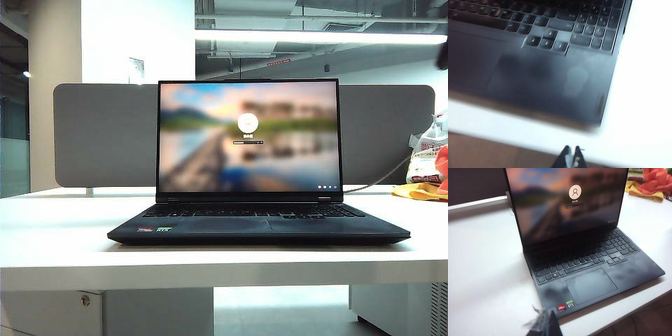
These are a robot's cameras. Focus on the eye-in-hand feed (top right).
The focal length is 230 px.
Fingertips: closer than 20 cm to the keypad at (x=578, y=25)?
no
